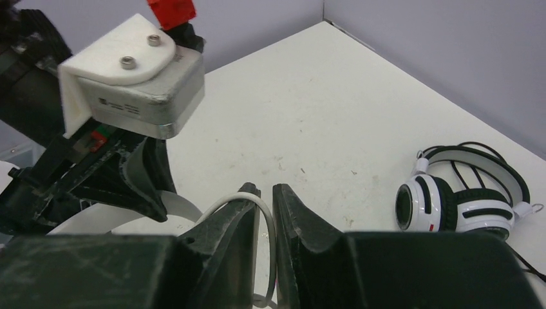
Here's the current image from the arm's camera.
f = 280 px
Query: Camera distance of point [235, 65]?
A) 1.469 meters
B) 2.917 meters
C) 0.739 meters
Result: C) 0.739 meters
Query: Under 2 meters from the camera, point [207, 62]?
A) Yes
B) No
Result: A) Yes
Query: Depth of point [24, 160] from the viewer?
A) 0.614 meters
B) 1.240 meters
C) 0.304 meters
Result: A) 0.614 meters
